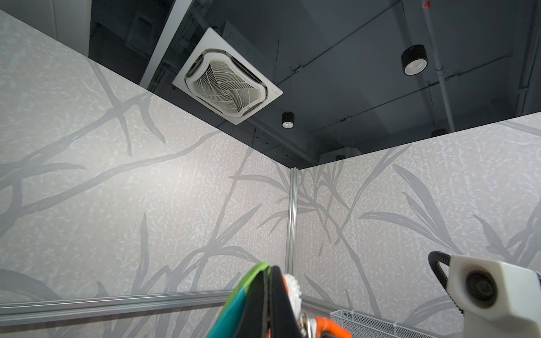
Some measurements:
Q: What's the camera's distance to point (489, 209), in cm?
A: In camera coordinates, point (489, 209) has a depth of 53.1 cm.
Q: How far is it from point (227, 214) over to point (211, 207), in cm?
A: The distance separating point (227, 214) and point (211, 207) is roughly 7.2 cm.
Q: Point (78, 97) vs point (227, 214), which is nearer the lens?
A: Between point (227, 214) and point (78, 97), the nearer to the camera turns out to be point (78, 97).
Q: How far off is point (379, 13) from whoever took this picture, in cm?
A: Seen from the camera, point (379, 13) lies at a depth of 215.4 cm.
